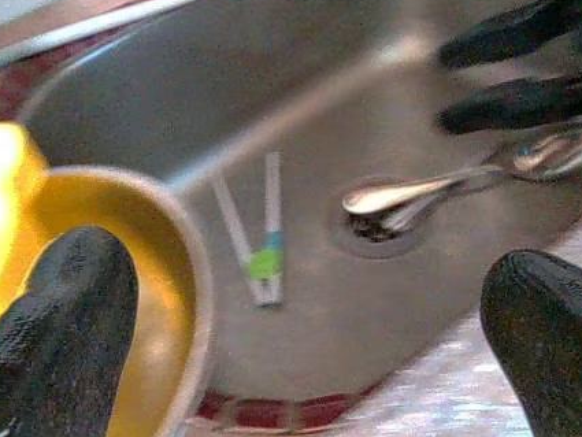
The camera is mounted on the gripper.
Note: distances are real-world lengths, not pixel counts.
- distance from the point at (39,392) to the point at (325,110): 0.481 m.
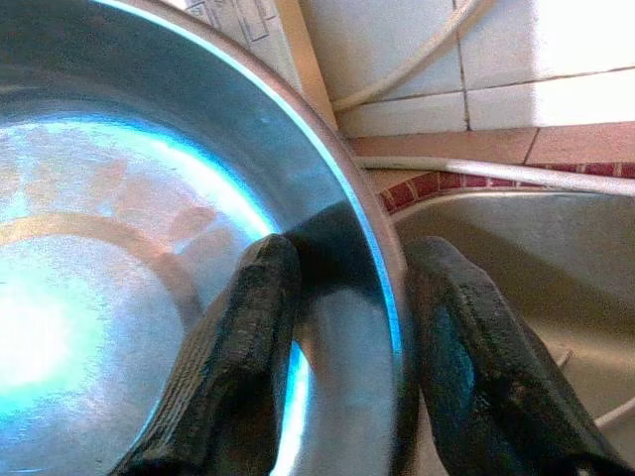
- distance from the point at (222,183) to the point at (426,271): 0.062 m.
